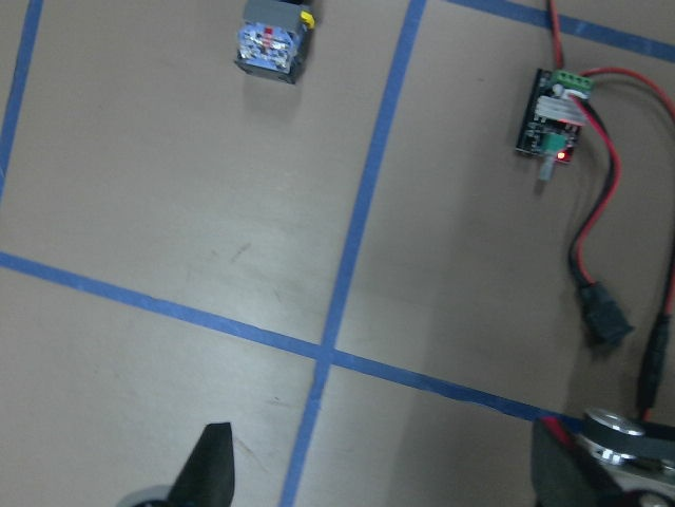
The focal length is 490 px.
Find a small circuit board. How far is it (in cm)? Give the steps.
Location: (554, 120)
Edges: (524, 117), (579, 132)
Span in the image = sqrt((579 - 524)**2 + (132 - 117)**2) = 57 px
Physical span ~ 3.5 cm
Distance = focal length * physical span / span in the image = 490 * 3.5 / 57 = 30.1 cm
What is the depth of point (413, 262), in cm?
31.4
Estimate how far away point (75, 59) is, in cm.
31.6
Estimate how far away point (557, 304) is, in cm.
31.0
